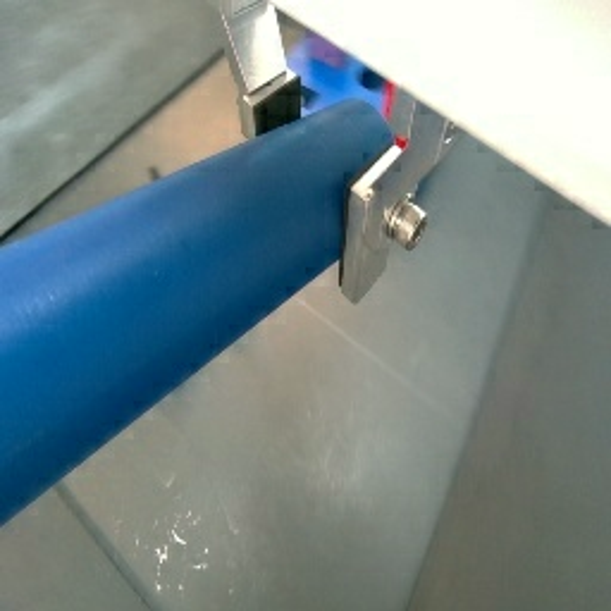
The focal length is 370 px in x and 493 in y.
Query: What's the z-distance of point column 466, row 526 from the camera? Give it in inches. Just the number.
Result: 11.5
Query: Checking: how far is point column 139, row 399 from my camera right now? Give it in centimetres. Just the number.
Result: 9.1
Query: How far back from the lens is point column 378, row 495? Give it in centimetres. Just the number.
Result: 32.6
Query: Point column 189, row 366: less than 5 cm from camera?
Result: no
